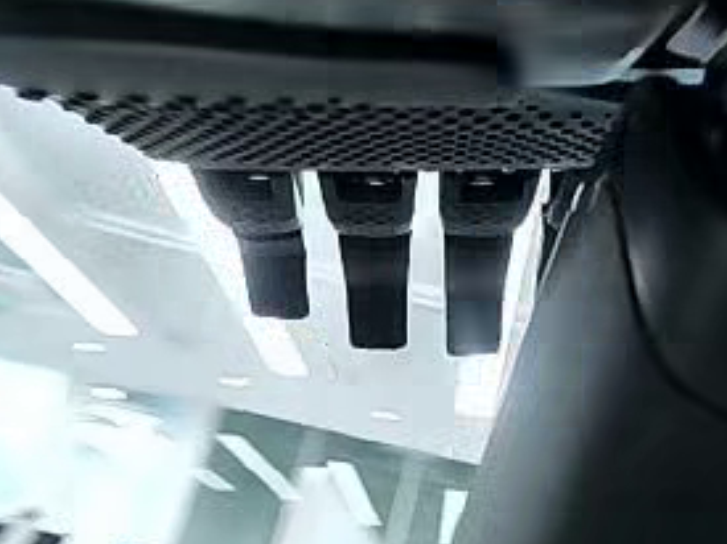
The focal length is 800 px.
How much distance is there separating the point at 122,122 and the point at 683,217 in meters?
0.057

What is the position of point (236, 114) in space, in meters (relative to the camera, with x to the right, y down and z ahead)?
(-0.012, -0.015, 0.081)

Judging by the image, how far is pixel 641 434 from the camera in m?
0.057

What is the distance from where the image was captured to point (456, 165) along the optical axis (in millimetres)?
92

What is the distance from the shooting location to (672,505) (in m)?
0.058

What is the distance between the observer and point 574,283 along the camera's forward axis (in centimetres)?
6.2

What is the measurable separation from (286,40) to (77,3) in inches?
0.57

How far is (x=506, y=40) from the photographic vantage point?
0.059 metres

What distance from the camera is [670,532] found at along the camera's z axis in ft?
0.194

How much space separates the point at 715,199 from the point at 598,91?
2.2 cm

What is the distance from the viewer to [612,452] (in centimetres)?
5.9

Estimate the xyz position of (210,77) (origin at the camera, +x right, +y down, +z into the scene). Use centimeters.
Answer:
(-1.2, -1.5, 6.7)

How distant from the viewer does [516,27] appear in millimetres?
57

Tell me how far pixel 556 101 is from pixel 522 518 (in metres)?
0.038

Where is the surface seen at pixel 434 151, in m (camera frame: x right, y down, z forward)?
(0.008, -0.013, 0.089)

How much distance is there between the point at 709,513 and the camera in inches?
2.25
